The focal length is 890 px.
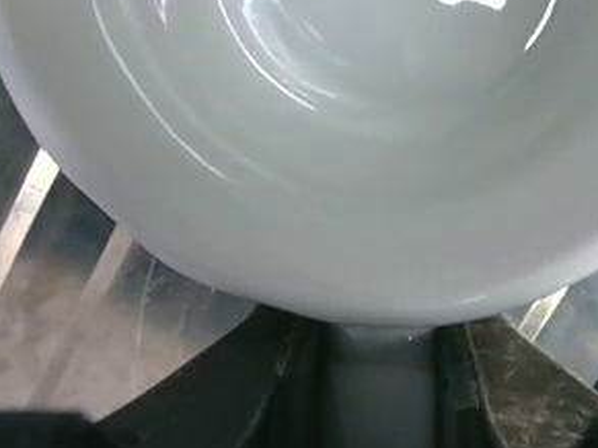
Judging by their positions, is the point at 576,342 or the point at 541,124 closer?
the point at 541,124

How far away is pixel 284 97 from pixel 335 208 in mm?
23

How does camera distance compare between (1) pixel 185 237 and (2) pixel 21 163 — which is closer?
(1) pixel 185 237

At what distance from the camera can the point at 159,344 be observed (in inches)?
7.88

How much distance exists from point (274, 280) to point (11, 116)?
0.372ft

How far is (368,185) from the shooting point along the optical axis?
0.381 ft

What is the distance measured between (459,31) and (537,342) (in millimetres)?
84

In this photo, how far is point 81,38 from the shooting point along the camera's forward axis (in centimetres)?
10.6

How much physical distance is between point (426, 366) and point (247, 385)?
0.084ft

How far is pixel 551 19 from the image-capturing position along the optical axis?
123 mm

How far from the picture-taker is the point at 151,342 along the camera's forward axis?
0.657 feet

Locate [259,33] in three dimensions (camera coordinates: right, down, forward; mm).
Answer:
(-5, -28, 128)

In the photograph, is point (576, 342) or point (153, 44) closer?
point (153, 44)

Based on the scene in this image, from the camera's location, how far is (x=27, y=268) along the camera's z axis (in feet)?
0.656

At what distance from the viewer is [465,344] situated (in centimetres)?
10.1

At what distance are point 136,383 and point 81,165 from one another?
0.114 meters

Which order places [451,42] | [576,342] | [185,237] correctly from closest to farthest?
[185,237]
[451,42]
[576,342]

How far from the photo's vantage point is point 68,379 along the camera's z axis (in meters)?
0.205

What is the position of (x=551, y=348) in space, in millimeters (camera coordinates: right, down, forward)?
(54, 26, 187)

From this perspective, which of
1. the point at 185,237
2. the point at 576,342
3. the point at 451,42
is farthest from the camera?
the point at 576,342

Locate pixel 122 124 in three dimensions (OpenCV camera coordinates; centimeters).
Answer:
(-2.0, -1.2, 10.6)

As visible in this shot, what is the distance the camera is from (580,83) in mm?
112

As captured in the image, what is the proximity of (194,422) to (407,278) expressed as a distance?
30 millimetres
